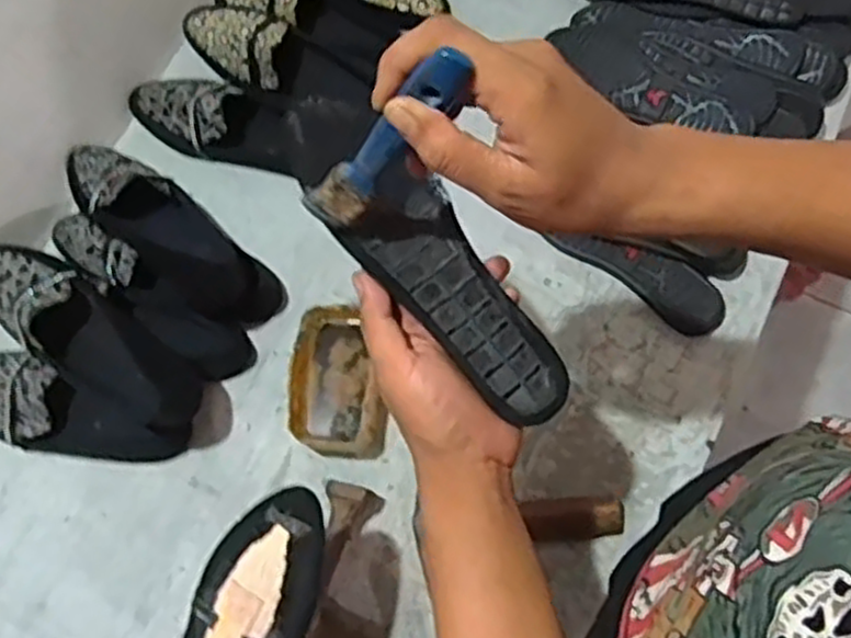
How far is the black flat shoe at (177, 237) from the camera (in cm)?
75.8
